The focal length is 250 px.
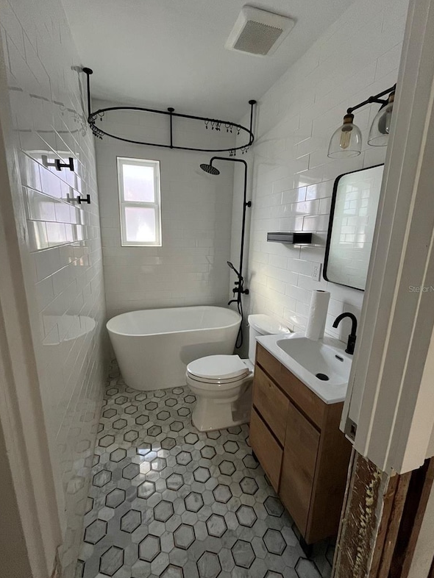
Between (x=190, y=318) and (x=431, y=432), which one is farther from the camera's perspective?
(x=190, y=318)

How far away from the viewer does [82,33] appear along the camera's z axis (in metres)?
1.55

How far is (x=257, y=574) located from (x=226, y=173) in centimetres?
316

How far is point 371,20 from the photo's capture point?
4.20ft

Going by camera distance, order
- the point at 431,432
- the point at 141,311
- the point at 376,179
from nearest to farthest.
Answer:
the point at 431,432 → the point at 376,179 → the point at 141,311

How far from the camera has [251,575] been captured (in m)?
1.13

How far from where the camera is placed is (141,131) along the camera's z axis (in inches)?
101

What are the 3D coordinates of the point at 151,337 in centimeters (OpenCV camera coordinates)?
(-59, 44, 223)

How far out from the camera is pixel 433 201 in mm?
450

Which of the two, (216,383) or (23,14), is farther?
(216,383)

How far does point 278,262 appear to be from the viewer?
85.2 inches

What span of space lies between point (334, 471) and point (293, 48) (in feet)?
8.05

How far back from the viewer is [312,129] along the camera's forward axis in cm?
171

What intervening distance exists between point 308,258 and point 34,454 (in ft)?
5.72

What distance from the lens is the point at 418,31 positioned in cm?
47

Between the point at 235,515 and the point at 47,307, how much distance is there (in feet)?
4.73

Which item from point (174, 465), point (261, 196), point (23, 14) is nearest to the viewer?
point (23, 14)

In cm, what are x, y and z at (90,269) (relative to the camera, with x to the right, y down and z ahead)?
(-95, -15, 186)

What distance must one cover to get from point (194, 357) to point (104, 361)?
94 cm

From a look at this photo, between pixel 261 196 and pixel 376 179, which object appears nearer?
pixel 376 179

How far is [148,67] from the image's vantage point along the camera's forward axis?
187 cm

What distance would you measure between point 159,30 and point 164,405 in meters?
2.70

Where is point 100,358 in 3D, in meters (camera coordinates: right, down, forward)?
(-1.06, 0.63, 2.24)
